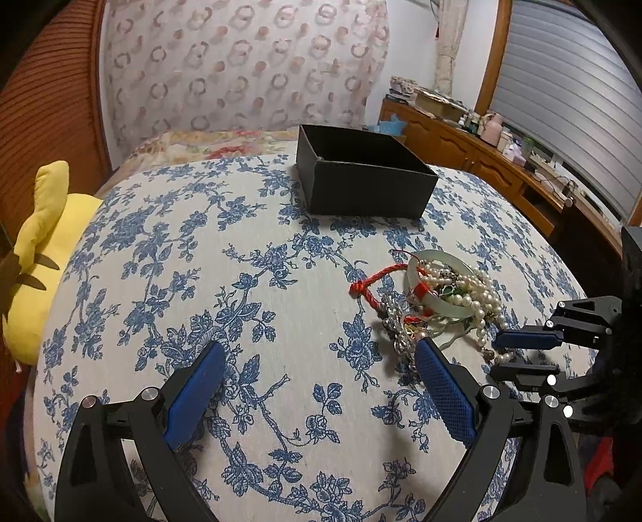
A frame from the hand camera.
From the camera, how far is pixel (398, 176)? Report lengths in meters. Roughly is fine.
About 0.21 meters.

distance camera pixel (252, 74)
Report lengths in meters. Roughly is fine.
Around 1.38 meters.

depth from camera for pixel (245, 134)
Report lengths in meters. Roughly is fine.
Close to 1.16 meters.

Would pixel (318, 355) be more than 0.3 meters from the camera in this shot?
nope

